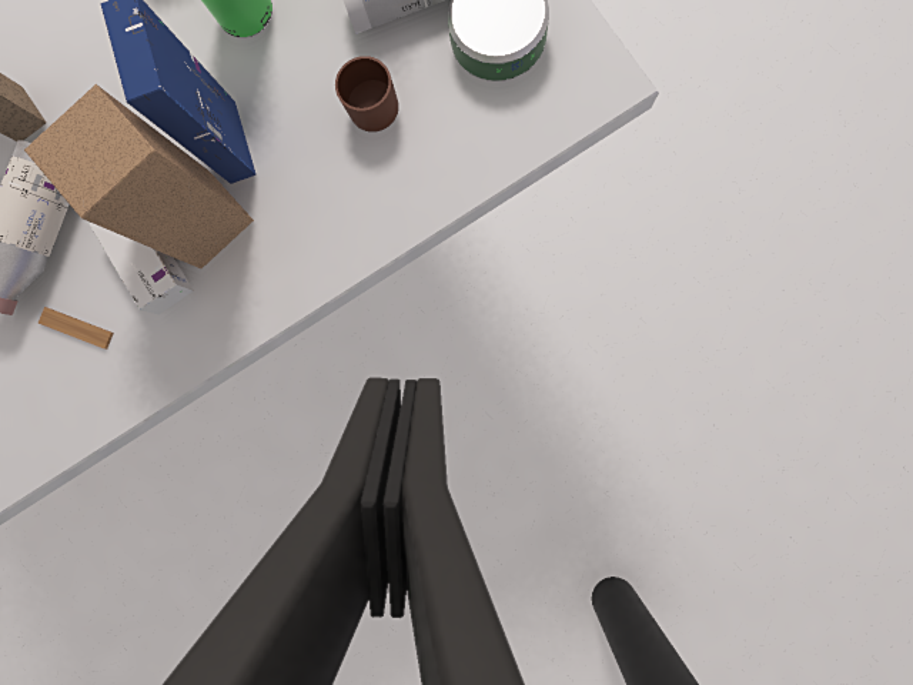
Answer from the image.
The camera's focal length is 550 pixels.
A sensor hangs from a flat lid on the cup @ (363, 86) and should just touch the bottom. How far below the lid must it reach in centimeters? 3.1
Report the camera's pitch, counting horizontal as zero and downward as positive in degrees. 83
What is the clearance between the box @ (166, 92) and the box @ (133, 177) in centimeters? 0.6
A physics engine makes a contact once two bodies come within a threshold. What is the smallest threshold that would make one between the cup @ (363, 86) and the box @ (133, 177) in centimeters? 12.4
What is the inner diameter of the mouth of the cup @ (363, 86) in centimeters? 4.3
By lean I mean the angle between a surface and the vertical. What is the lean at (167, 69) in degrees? 0
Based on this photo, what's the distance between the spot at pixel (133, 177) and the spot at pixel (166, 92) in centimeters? 6.2
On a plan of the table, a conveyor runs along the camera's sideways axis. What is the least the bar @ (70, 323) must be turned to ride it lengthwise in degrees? 20
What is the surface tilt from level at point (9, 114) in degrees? 90
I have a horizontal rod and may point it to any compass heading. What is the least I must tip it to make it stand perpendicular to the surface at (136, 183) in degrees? 0
